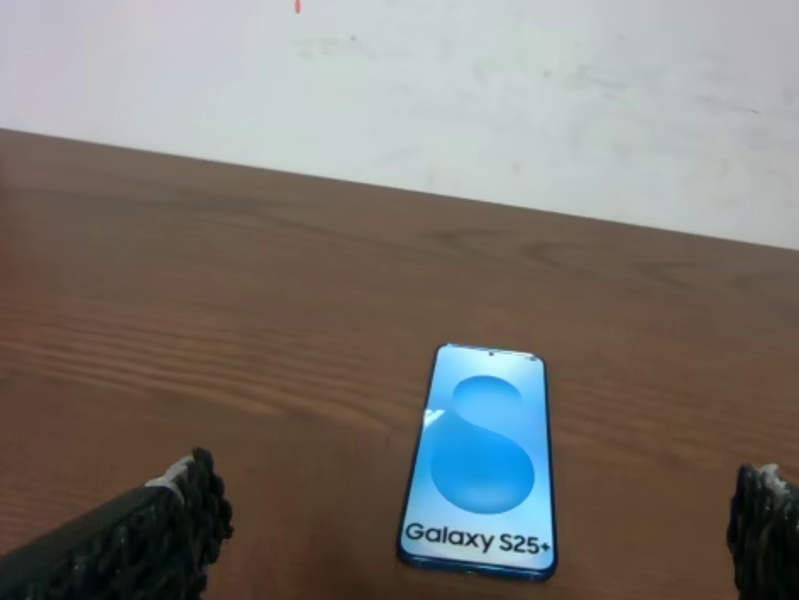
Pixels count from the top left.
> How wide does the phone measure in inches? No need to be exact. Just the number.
3
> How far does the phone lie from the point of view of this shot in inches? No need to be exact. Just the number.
11
